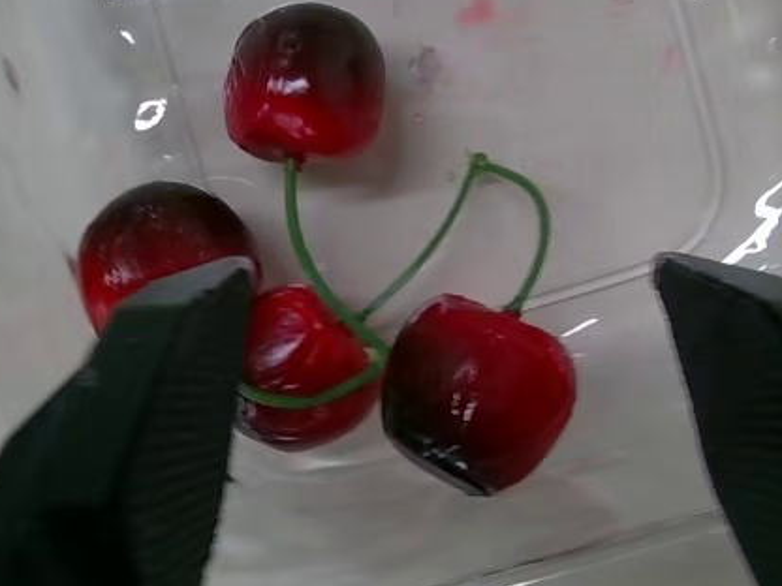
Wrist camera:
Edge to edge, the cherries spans 3.1 centimeters.
